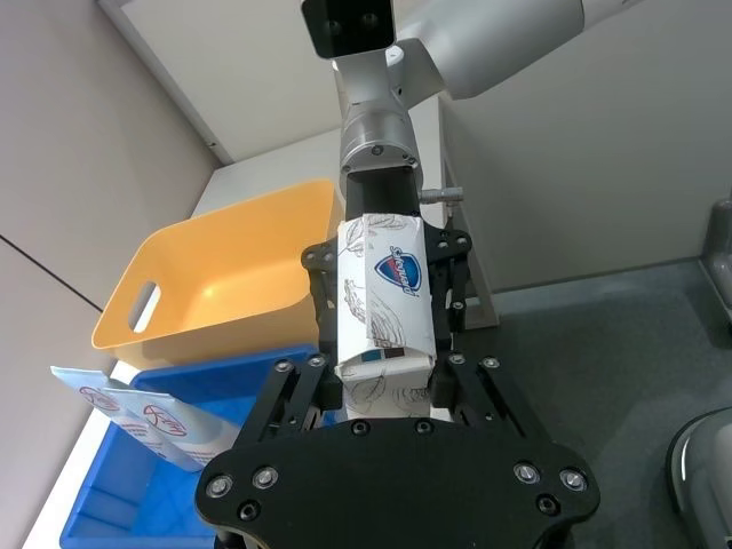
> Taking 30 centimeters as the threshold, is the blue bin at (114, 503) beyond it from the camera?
Yes.
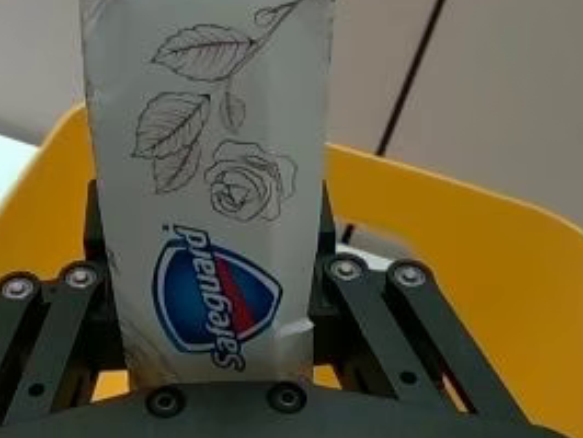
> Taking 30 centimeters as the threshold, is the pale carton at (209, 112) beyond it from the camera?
No.
